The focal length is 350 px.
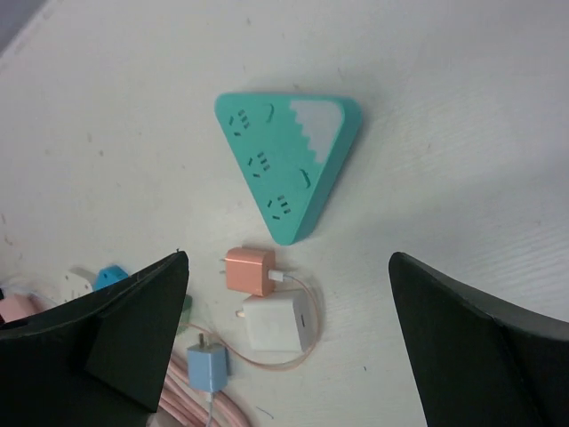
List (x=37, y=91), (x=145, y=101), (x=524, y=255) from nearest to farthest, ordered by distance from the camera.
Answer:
1. (x=524, y=255)
2. (x=145, y=101)
3. (x=37, y=91)

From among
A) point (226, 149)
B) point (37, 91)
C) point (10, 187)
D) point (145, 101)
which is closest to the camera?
point (226, 149)

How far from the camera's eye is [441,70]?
27.0 centimetres

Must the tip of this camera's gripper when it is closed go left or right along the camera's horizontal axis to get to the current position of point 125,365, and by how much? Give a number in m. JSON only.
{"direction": "left", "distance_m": 0.043}

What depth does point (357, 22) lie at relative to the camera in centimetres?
29.0

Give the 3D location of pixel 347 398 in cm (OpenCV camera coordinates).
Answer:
(5.4, 17.5, 34.0)

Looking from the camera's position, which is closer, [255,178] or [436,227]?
[436,227]

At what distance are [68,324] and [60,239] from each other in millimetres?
504

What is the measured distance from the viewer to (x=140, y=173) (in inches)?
16.25

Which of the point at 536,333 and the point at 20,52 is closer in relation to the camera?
the point at 536,333

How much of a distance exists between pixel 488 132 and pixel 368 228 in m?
0.120

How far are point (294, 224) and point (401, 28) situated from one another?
7.10 inches

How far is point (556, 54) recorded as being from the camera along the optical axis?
0.240 metres

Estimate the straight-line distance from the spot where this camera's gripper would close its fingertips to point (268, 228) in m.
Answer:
0.171

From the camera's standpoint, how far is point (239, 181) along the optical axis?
0.358 metres

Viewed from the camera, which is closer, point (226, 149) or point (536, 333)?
point (536, 333)

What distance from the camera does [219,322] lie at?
39.3 cm

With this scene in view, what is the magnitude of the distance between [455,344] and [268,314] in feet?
0.827

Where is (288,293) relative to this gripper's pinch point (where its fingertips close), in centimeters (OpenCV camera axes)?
(-0.2, 5.3, 18.7)

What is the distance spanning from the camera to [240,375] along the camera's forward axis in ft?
1.282

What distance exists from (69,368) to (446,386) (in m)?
0.093

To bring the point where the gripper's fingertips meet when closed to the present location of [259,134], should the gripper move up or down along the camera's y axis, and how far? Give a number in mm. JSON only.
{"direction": "up", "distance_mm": 90}

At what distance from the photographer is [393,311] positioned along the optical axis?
31.1 cm

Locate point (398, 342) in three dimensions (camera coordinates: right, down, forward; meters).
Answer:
(0.096, 0.111, 0.312)

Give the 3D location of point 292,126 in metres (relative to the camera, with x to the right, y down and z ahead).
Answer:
(0.000, -0.074, 0.281)

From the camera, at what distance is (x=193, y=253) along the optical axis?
39.5 centimetres

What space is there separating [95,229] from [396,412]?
0.416 metres
